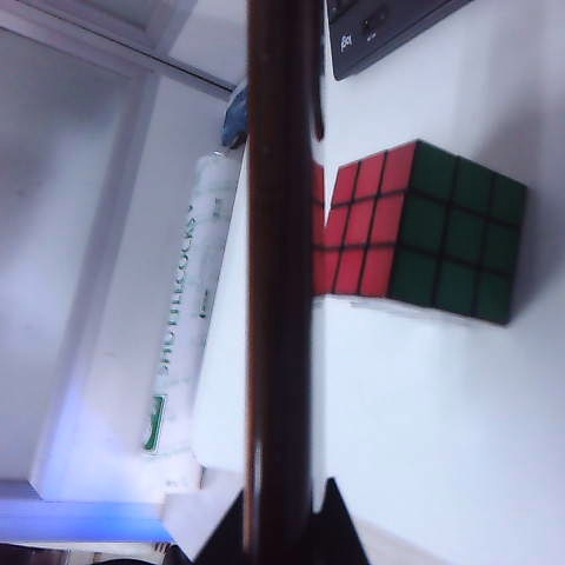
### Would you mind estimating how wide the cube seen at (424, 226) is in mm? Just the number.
75

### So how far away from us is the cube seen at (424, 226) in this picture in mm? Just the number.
185

